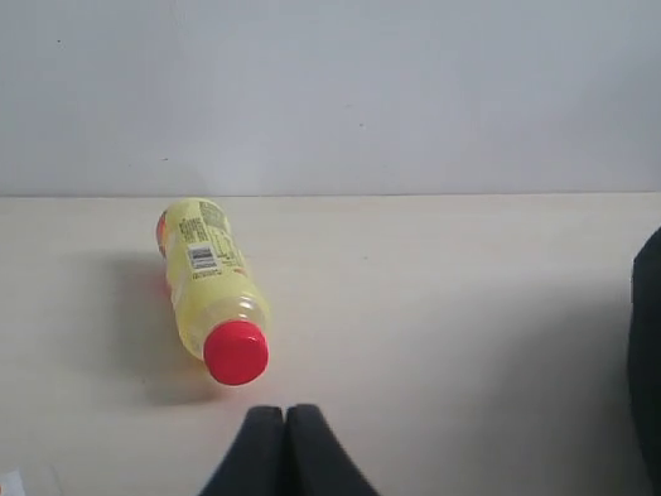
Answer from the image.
Input: What is the distance that the fingertips are from the yellow bottle seen at (203, 271)?
Output: 30.9 cm.
Input: Compute the distance along the gripper's forward axis from the finger tips to the red cap seen at (237, 352).
Output: 23.5 cm.
Input: Find the left/right offset of the red cap seen at (237, 352) relative to the tips of the gripper.
Output: Left by 2.3 cm.
